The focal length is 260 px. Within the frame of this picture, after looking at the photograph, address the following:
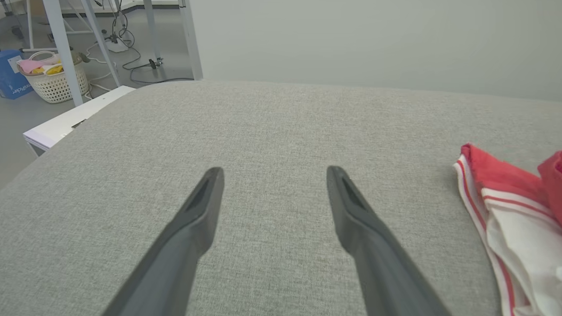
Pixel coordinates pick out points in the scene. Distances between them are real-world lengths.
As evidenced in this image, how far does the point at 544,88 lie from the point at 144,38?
2235 millimetres

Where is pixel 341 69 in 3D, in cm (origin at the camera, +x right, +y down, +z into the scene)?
(14.2, -21.0, 62.1)

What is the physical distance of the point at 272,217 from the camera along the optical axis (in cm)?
20.7

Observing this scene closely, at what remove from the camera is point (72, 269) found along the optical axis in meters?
0.175

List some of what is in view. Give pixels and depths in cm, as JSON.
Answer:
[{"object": "blue box", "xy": [6, 72], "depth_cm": 113.0}, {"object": "laundry basket", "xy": [54, 79], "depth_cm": 108.8}]

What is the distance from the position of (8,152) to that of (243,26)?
1.076 metres

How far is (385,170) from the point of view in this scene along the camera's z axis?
0.244 m

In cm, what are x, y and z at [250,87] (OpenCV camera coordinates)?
(-4.7, -11.1, 40.5)

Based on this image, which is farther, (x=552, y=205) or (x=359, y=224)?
(x=552, y=205)

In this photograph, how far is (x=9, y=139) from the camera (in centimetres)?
98.3

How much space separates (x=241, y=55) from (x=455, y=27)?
46.2 cm

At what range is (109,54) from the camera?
1.179 m

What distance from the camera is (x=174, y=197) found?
223 millimetres

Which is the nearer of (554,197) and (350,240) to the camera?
(350,240)

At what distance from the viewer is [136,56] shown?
163.2cm

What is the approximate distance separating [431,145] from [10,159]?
133.1 cm

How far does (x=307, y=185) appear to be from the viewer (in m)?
0.231

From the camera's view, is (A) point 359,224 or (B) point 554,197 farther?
(B) point 554,197
